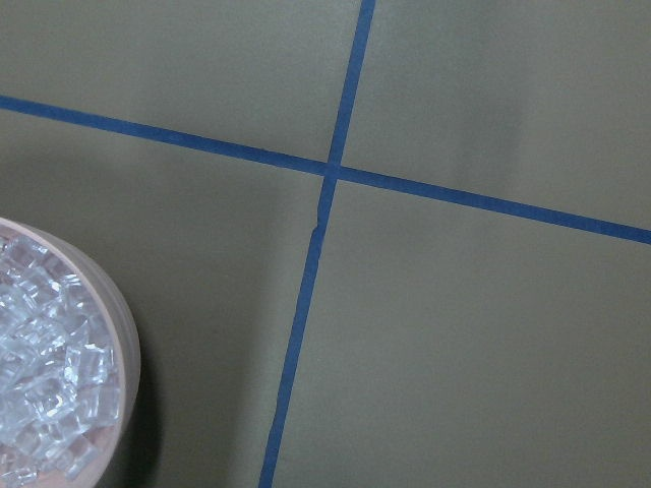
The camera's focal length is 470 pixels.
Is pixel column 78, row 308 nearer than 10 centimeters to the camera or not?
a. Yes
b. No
b
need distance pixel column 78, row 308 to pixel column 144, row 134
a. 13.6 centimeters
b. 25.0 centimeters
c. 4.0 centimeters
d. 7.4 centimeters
a
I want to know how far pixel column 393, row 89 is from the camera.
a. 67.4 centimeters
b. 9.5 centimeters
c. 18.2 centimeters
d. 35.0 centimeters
d
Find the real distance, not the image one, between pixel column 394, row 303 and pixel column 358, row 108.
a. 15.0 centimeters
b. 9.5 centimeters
a
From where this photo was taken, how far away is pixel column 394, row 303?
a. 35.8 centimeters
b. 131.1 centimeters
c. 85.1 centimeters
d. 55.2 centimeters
a
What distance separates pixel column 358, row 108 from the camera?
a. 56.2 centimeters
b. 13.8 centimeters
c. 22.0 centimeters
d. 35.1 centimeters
d
